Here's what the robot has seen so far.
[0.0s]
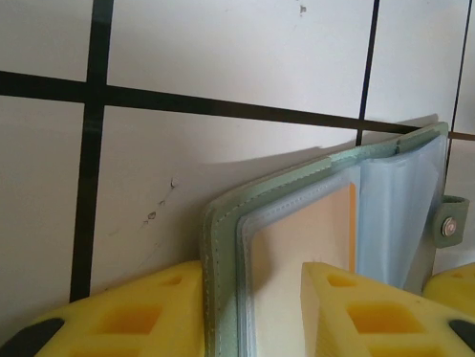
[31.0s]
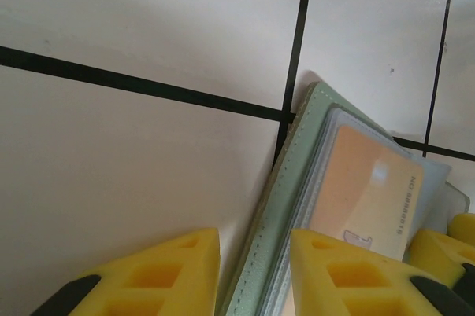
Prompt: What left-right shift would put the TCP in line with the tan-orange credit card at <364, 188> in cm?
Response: right by 4.2 centimetres

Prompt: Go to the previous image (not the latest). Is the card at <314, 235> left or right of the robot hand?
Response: right

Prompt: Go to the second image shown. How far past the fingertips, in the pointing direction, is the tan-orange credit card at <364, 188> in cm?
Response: about 2.7 centimetres

